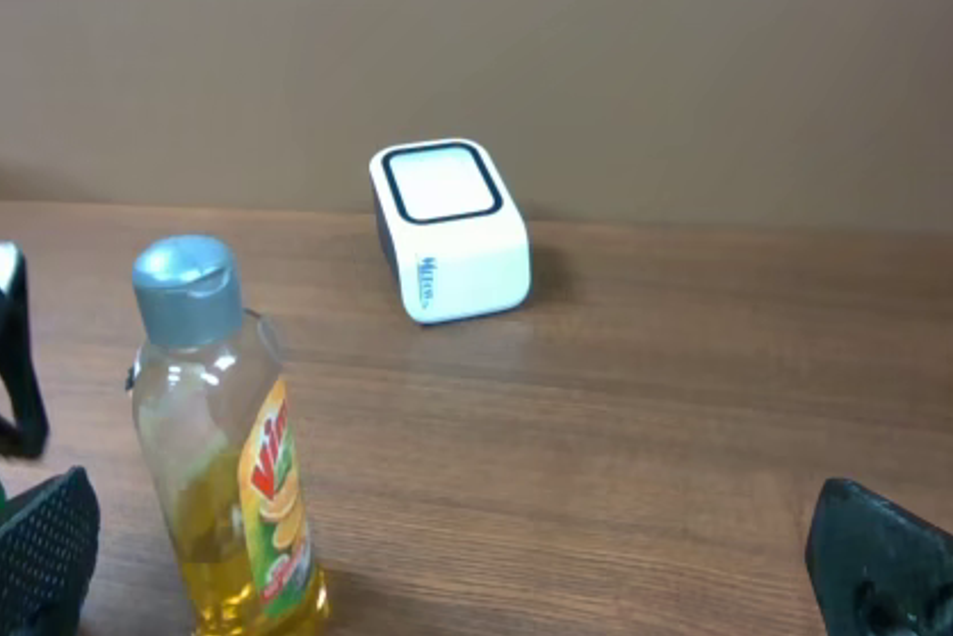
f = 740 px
In the left-right direction, how far is the bottle at (210, 390) from the fingers, in centimetres? Leave out the unit. Use signs: + is right.

-7.5

If the hand keeps moving straight where it points, how far until the fingertips are level with the white barcode scanner, in centimetres? Leave out the unit.

37.1

